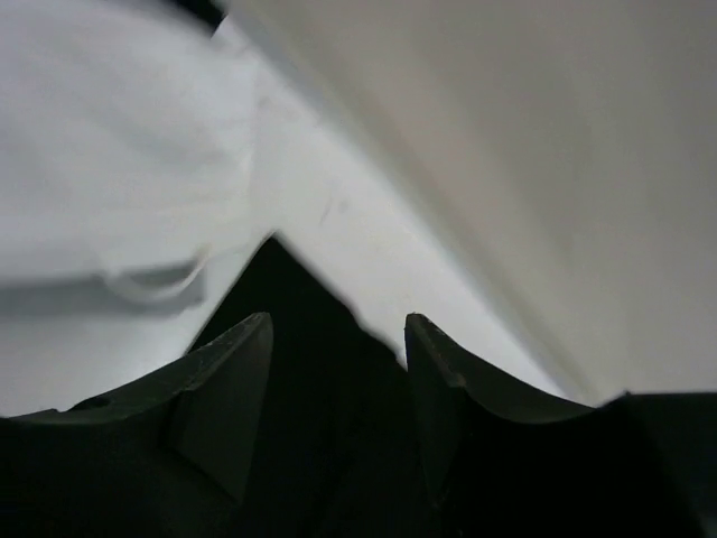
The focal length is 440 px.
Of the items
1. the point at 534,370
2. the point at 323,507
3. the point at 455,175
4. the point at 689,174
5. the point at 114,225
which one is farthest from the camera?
the point at 534,370

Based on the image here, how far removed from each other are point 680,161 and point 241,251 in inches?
12.58

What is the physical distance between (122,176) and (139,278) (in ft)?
0.201

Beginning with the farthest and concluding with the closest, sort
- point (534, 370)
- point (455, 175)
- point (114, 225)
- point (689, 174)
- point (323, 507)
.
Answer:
1. point (534, 370)
2. point (455, 175)
3. point (689, 174)
4. point (323, 507)
5. point (114, 225)

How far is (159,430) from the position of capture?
63 mm

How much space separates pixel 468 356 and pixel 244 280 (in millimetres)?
209

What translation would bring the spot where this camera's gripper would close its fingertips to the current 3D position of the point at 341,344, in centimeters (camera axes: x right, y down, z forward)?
(-0.2, 3.5, 17.8)

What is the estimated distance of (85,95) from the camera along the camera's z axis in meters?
0.184

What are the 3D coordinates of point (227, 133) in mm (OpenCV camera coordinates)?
(-67, -77, 239)

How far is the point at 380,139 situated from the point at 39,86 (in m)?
0.269

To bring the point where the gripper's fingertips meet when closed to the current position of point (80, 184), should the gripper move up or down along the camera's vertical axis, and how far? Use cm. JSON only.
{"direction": "up", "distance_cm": 5.5}

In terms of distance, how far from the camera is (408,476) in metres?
0.350

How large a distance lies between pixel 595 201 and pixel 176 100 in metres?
0.335

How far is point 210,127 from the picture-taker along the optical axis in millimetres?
228

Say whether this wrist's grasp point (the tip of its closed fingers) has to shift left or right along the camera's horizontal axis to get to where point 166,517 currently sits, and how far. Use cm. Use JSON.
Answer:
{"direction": "left", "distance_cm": 2.5}

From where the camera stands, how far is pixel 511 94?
1.087ft

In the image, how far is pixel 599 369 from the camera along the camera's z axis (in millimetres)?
560

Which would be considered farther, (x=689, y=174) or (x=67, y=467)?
(x=689, y=174)

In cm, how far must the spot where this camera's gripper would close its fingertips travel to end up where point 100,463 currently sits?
10.2

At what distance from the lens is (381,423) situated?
339mm

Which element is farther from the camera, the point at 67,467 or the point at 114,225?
the point at 114,225

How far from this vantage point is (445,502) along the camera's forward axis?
82 millimetres

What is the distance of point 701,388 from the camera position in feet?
1.648

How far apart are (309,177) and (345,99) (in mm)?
88

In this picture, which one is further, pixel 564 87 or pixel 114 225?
pixel 564 87

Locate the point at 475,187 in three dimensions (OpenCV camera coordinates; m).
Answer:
(0.120, -0.084, 0.417)

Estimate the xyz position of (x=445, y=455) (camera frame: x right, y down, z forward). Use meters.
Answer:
(0.018, 0.033, 0.081)
